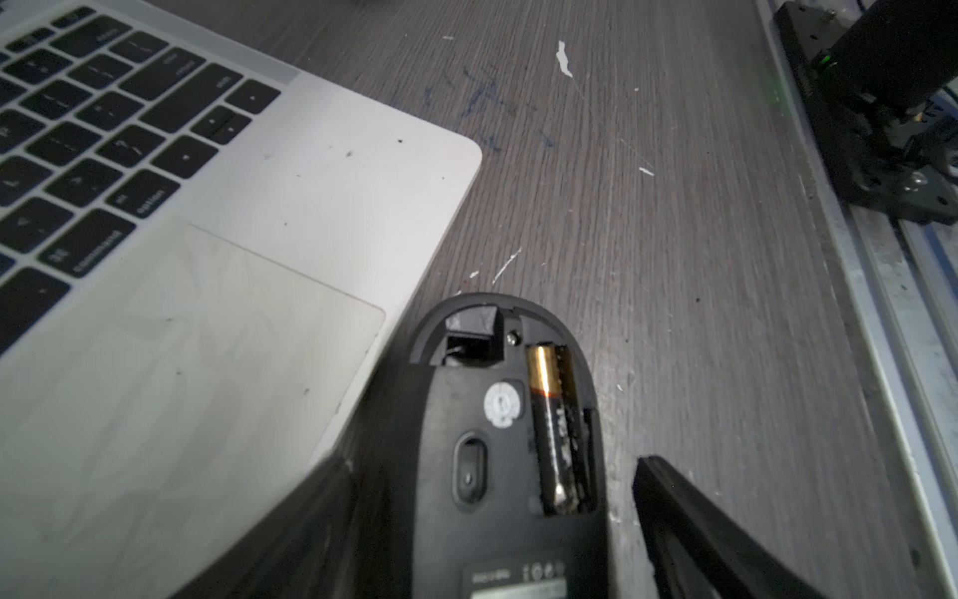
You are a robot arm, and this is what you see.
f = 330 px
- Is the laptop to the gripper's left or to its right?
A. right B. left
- B
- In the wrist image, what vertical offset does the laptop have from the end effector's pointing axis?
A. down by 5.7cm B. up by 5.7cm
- B
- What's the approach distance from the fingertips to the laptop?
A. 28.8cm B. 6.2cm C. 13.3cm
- B
